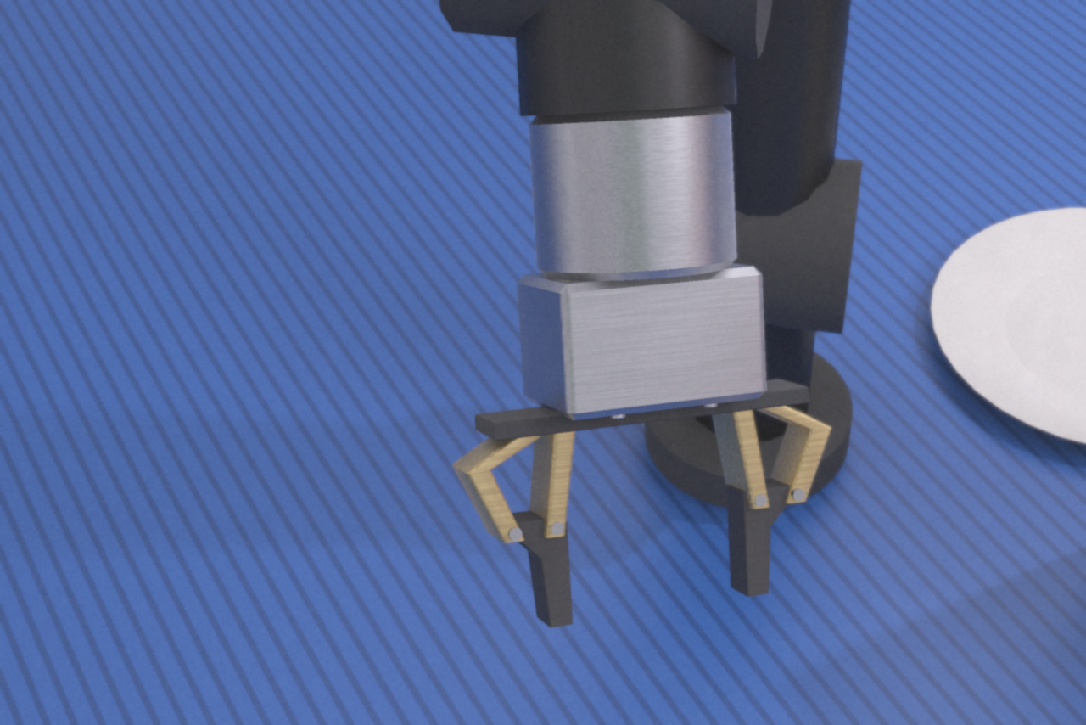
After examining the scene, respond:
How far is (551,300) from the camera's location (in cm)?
60.0

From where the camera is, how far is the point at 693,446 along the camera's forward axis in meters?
1.077

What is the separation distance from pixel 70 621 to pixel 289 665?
13.5 centimetres

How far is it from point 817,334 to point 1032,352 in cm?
13.9

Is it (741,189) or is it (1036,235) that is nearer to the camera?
(741,189)

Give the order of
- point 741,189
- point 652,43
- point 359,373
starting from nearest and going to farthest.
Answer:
point 652,43 → point 741,189 → point 359,373

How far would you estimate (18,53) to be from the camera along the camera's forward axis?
1.464 m

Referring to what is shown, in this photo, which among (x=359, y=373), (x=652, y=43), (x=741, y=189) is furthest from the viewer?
(x=359, y=373)

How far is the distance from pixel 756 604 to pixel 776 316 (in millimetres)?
169

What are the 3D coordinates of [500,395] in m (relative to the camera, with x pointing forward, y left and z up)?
(1.164, 0.028, -0.021)

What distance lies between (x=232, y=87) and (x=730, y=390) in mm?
893

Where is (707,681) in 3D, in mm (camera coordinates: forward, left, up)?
(998, -91, -176)

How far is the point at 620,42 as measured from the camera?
0.577 meters

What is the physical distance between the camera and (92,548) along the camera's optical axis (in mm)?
1082

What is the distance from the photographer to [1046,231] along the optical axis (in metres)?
1.243

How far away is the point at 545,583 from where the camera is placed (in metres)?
0.619

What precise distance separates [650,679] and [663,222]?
1.533ft

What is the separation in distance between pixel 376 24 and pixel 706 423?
554 millimetres

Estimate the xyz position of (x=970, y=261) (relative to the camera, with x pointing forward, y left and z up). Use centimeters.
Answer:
(122.1, -28.9, 6.9)

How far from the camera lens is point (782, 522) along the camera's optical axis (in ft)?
3.538

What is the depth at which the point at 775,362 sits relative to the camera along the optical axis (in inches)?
40.69
